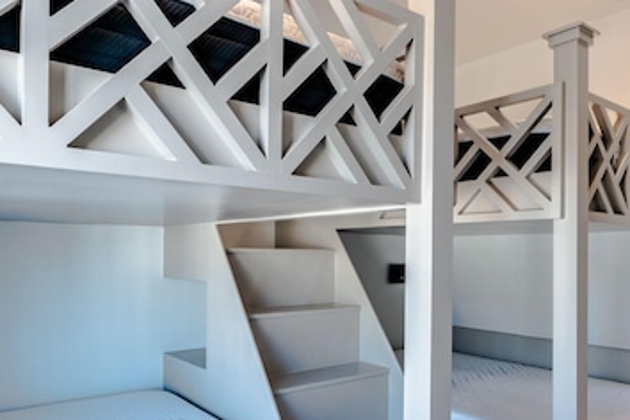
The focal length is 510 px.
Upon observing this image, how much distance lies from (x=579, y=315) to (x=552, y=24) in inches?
83.0

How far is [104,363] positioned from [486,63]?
3101 mm

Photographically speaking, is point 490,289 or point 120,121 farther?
point 490,289

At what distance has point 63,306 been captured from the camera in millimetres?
2089

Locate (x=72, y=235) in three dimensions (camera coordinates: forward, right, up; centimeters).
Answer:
(214, -100, -11)

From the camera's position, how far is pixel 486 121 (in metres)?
3.75

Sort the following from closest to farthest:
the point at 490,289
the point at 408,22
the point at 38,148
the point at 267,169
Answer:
the point at 38,148 → the point at 267,169 → the point at 408,22 → the point at 490,289

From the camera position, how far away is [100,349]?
216cm

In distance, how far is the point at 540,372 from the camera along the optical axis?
278cm

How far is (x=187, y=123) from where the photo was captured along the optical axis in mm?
879

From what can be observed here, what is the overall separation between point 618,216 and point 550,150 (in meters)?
0.51

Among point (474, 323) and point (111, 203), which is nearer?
point (111, 203)

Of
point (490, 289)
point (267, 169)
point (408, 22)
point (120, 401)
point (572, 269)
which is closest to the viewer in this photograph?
point (267, 169)

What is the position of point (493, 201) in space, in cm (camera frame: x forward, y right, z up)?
(193, 68, 2)

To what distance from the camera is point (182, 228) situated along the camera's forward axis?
2.19m

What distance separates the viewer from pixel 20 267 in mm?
2011

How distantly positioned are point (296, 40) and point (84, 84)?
481 mm

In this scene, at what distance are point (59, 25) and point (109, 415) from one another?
60.2 inches

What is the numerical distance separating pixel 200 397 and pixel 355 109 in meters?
1.44

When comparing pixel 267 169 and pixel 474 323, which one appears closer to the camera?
pixel 267 169

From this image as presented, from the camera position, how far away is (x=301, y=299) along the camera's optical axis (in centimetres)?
224

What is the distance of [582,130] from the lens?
5.72ft

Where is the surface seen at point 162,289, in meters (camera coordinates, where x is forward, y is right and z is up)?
(2.33, -0.70, -0.37)
